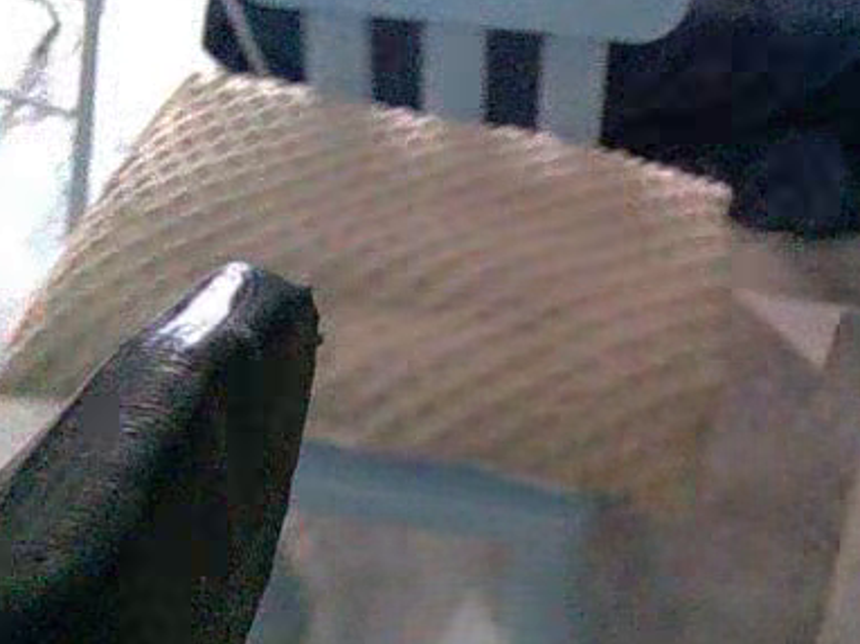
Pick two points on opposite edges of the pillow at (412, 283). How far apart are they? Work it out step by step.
Actual span ≈ 40.7 cm
Endpoints: (78, 225), (721, 338)
Span in pixels = sqrt((721 - 78)^2 + (338 - 225)^2) = 653 px
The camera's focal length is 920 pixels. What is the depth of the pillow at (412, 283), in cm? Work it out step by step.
Distance from the camera = focal length * actual span / span in pixels = 920 * 40.7 / 653 = 57.3 cm
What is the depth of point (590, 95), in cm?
67.9
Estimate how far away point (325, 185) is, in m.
0.588
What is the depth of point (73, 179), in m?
1.008
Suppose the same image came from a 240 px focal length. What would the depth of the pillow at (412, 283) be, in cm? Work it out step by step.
Distance from the camera = focal length * actual span / span in pixels = 240 * 40.7 / 653 = 15.0 cm
